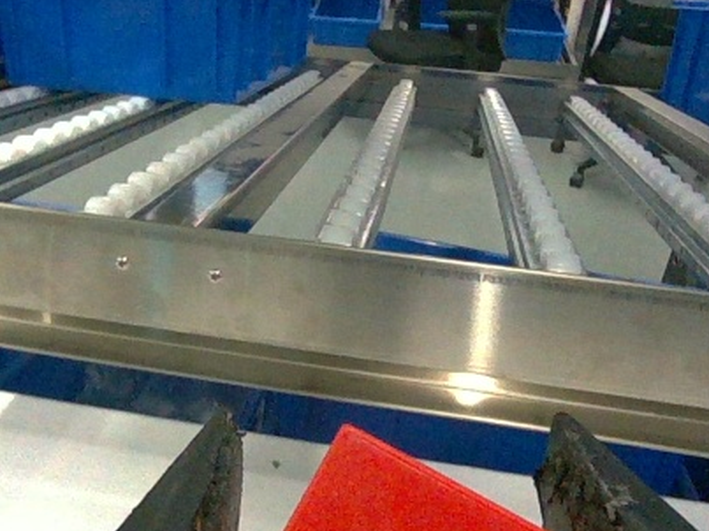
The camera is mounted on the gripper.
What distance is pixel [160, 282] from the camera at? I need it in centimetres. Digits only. 40.9
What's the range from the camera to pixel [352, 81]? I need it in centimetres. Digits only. 111.1
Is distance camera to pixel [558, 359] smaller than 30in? Yes
